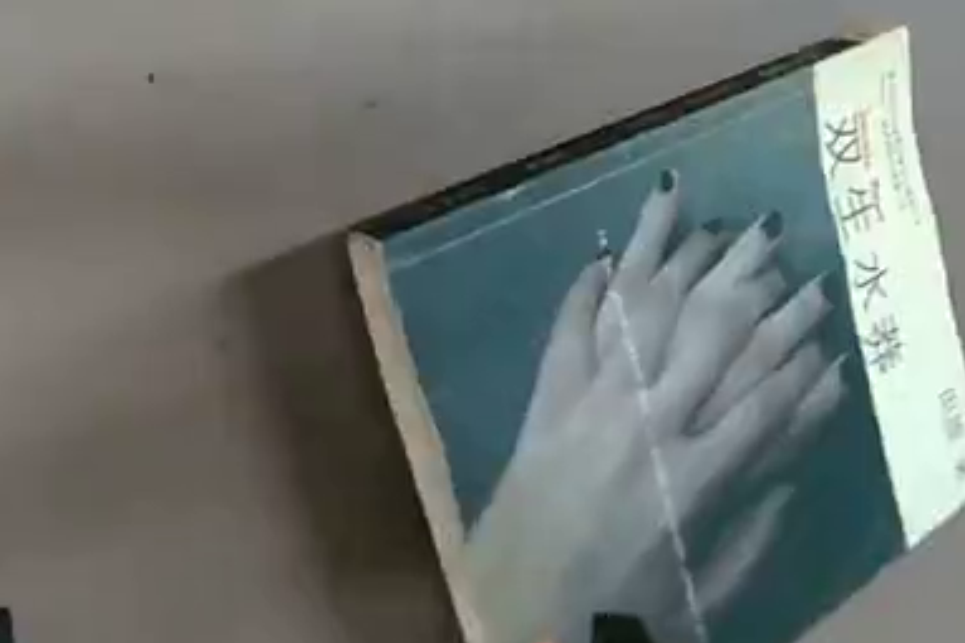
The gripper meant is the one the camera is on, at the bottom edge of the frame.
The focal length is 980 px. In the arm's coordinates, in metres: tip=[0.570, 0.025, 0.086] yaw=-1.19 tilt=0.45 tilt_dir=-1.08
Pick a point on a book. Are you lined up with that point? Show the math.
Book: pixel (666, 339)
Spot straight below the gripper: (175, 495)
Offset right in the image ≈ 0.129 m
Offset up in the image ≈ 0.034 m
Image right, in the arm's axes = (cos(yaw), sin(yaw)) = (cos(-1.19), sin(-1.19)) = (0.372, -0.928)
Image up, in the arm's axes = (-sin(yaw), cos(yaw)) = (0.928, 0.372)
Move = offset right × image right + offset up × image up = 0.129 × (0.372, -0.928) + 0.034 × (0.928, 0.372) = (0.080, -0.107) m
Goal = tip + move = (0.570, 0.025) + (0.080, -0.107) = (0.650, -0.082) m
Distance to move = √(0.080² + (-0.107)²) = 0.134 m
Lined up (within 0.02 m)? 0.134 ≥ 0.02, so no
